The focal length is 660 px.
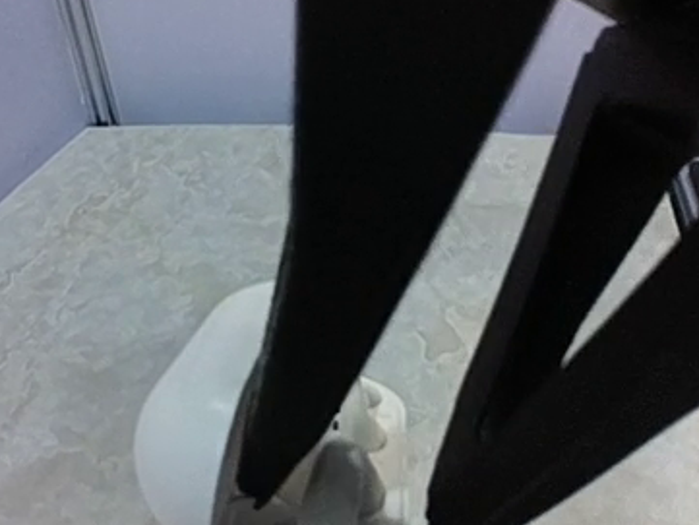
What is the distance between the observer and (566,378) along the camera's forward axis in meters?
0.06

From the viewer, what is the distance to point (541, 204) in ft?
0.28

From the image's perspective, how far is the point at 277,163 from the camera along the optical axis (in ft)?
2.22

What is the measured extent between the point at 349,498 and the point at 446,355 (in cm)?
36.1

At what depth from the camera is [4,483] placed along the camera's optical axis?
36.3 cm

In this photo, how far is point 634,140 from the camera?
0.274ft

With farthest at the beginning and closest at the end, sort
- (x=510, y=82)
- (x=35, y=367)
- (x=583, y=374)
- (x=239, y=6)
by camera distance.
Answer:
(x=239, y=6) > (x=35, y=367) > (x=583, y=374) > (x=510, y=82)

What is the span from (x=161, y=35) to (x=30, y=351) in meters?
0.49

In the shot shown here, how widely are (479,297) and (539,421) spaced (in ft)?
1.38

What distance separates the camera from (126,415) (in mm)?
409

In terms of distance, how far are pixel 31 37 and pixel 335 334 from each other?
0.83 metres

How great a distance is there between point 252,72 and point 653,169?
765 mm

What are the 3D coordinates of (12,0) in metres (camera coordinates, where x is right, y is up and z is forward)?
(-0.402, 0.319, 0.680)

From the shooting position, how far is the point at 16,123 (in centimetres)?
71.8

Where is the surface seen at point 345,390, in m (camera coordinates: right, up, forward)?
(0.000, -0.011, 0.058)

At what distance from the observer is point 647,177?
8.5cm

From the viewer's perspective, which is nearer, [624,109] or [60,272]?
[624,109]

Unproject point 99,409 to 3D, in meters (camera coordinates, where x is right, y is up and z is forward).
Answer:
(-0.168, -0.099, 0.414)

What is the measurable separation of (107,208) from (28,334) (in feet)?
0.62

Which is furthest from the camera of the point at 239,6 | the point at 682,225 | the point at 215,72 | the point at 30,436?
the point at 215,72

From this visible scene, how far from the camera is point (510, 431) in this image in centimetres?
6.7

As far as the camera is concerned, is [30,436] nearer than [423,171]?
No
